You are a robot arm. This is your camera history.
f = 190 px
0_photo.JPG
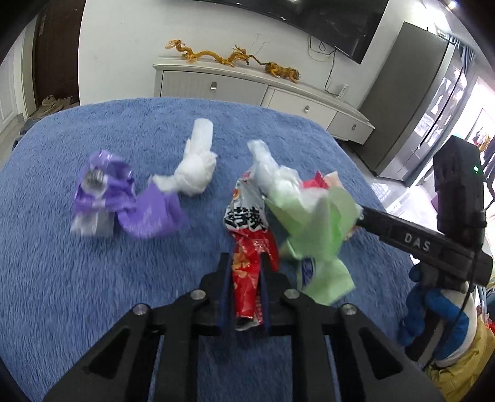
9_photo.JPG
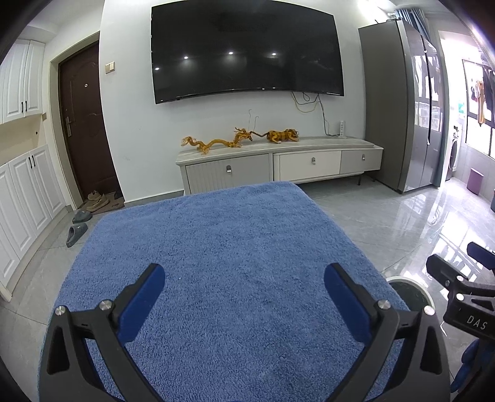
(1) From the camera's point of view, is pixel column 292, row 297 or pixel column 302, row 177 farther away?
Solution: pixel column 302, row 177
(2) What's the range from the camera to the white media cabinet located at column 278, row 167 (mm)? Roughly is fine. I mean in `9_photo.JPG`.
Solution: 1304mm
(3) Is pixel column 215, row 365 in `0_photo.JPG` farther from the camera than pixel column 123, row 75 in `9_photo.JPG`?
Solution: no
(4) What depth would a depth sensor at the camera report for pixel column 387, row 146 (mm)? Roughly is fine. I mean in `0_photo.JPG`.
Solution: 1312mm
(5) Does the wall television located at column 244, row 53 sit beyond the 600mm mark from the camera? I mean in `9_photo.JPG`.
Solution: yes
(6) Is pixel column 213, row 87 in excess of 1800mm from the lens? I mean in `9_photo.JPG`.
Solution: no
